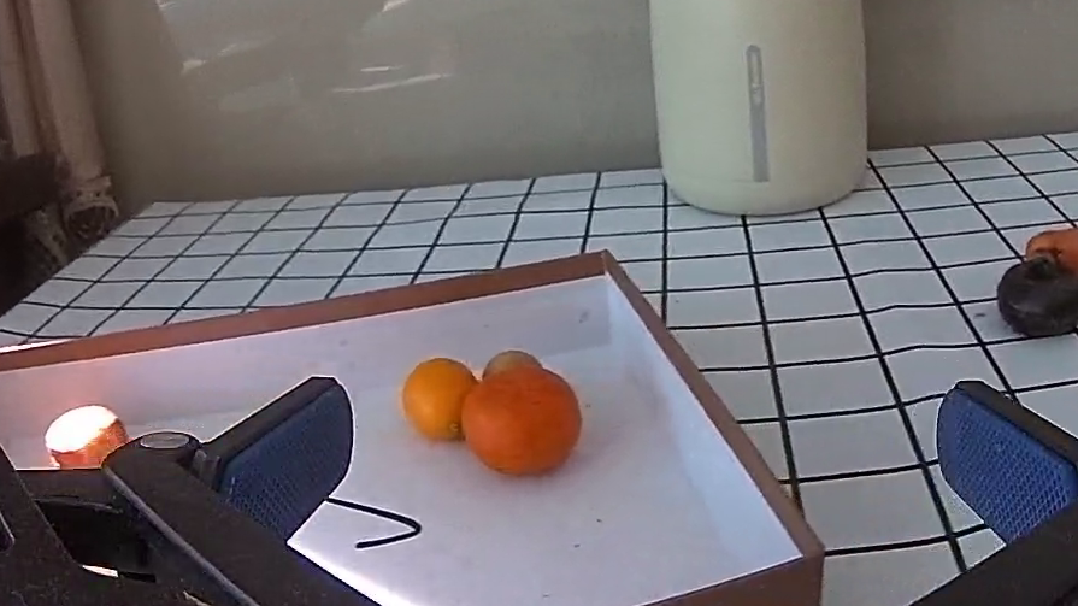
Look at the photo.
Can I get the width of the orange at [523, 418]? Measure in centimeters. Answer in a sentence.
To grasp the orange at [523, 418], the gripper must open about 4.2 cm.
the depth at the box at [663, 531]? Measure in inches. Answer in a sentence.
From the lens, the box at [663, 531] is about 11.1 in away.
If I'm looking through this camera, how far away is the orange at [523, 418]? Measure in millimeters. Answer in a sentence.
The orange at [523, 418] appears at a camera distance of 304 mm.
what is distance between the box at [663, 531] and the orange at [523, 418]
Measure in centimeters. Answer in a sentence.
From the box at [663, 531] to the orange at [523, 418] it is 6.3 cm.
